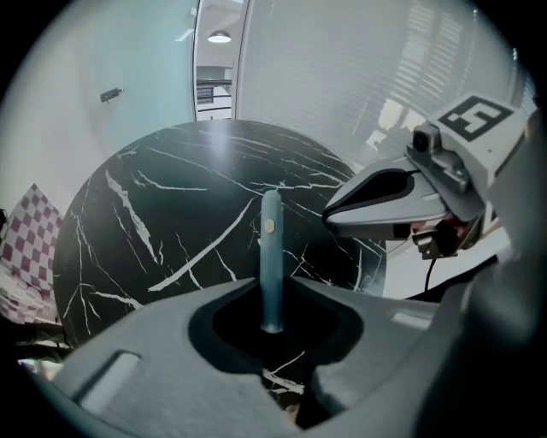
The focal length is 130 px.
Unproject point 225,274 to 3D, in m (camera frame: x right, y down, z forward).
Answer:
(-0.051, 0.062, 0.127)

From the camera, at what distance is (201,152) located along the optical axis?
0.886 ft

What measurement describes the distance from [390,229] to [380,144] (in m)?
0.43

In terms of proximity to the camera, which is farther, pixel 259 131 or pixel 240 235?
pixel 259 131

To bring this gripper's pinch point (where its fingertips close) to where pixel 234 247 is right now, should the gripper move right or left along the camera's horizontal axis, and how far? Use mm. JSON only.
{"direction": "left", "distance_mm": 53}

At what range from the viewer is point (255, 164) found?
0.867ft

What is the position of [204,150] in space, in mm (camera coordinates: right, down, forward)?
(-169, -167, 279)

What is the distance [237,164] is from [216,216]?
0.14 meters

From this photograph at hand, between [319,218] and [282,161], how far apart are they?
173mm

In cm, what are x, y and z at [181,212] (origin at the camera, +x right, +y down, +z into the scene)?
(-13.0, -0.6, 16.3)

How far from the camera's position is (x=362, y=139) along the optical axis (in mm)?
348

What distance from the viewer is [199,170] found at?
0.741 feet

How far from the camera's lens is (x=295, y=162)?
300 millimetres

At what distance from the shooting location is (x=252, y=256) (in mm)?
145

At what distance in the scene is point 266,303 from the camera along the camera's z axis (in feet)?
0.29

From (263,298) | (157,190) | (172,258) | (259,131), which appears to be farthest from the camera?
(259,131)

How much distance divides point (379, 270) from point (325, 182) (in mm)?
199

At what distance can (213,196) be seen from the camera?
191mm

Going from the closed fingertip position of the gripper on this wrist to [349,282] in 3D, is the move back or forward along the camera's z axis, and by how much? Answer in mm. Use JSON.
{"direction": "forward", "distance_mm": 30}

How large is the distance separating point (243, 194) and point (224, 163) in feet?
0.34

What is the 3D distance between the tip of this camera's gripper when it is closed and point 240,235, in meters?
0.07

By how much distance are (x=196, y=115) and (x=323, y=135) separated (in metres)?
1.59

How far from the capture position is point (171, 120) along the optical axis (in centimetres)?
98.4

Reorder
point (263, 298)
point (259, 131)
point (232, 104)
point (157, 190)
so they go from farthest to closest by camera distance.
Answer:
point (232, 104) > point (259, 131) > point (157, 190) > point (263, 298)

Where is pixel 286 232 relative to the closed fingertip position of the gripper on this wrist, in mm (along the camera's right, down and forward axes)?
(11, -33, 63)

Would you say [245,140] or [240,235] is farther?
[245,140]

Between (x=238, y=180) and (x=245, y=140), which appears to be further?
(x=245, y=140)
